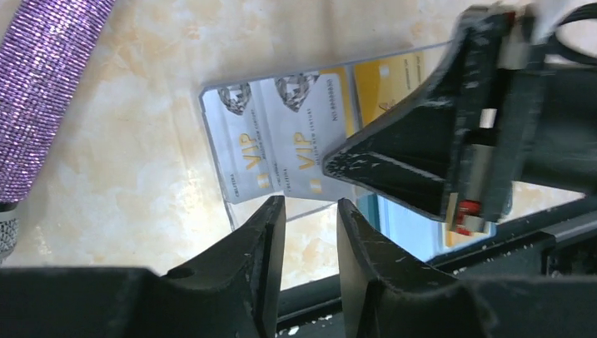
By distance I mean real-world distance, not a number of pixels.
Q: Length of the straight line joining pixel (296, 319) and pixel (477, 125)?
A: roughly 9.9 in
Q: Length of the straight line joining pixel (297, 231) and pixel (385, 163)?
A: roughly 5.2 in
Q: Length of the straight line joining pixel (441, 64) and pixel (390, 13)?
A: roughly 6.4 in
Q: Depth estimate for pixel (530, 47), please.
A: roughly 4.9 in
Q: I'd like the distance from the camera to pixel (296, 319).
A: roughly 13.0 in
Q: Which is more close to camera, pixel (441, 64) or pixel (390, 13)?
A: pixel (441, 64)
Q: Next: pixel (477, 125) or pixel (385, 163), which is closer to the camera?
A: pixel (477, 125)
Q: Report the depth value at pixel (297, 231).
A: roughly 12.2 in
